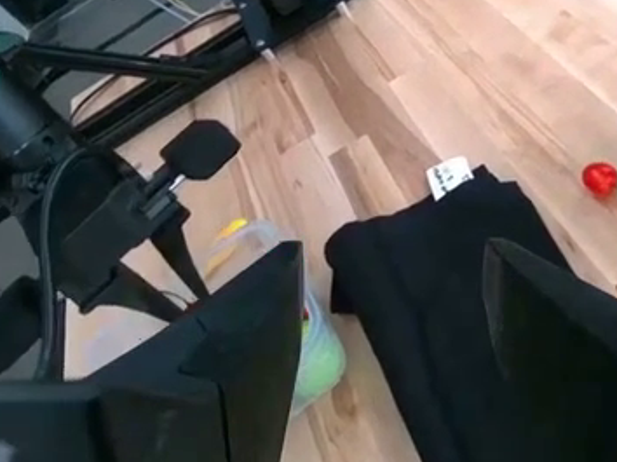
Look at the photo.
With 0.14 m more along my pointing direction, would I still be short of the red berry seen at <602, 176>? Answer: Yes
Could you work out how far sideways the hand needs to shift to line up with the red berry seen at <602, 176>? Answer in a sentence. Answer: Lining my fingers up with the red berry seen at <602, 176> takes a sideways move of 0.170 m right.
